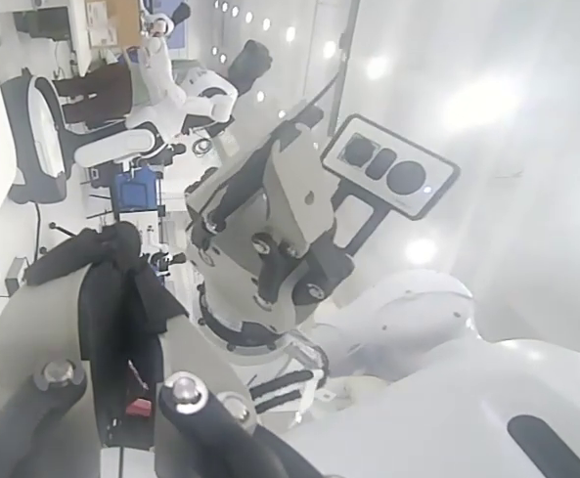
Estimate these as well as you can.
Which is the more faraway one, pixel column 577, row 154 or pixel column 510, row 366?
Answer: Pixel column 577, row 154.
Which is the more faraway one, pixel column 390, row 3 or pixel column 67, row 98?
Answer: Pixel column 390, row 3.
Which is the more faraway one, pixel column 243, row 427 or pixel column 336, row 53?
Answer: Pixel column 336, row 53.
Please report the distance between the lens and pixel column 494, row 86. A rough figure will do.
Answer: 15ft.
